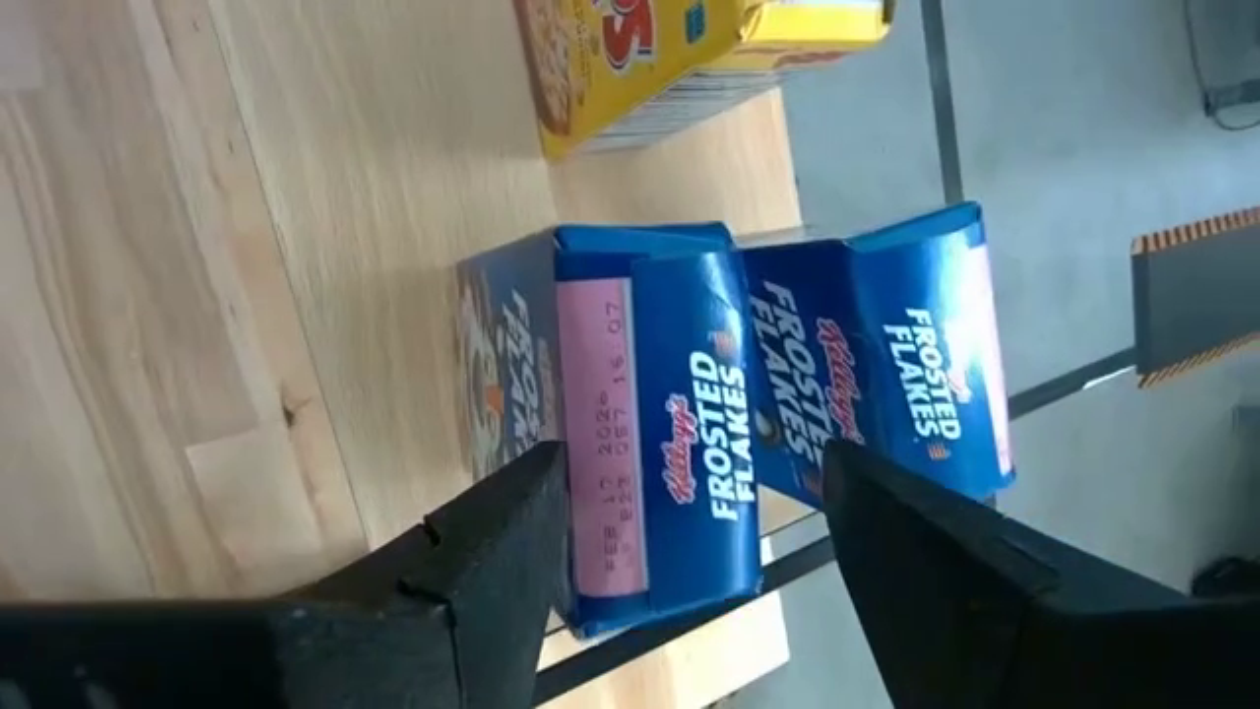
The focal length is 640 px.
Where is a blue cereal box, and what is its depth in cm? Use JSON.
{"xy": [873, 304], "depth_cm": 13.5}
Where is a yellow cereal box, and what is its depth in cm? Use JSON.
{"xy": [644, 65], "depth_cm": 14.9}
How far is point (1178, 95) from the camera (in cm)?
212.2
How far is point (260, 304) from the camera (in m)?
0.318
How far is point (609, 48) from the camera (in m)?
0.162
